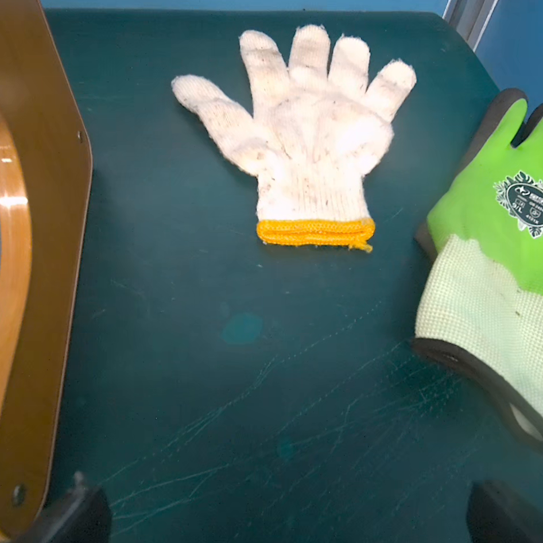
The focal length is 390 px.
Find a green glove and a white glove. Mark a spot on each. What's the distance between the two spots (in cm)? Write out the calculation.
Green glove: at (517, 252), depth ≈ 20.7 cm
White glove: at (303, 138), depth ≈ 25.7 cm
Gap in the image plane ≈ 13.5 cm
Depth gap = 25.7 - 20.7 = 5.0 cm
Distance = √(gap in the image plane² + depth gap²) = √(13.5² + 5.0²) = 14.4 cm
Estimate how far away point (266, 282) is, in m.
0.20
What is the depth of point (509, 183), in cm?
23.1
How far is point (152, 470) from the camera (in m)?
0.15
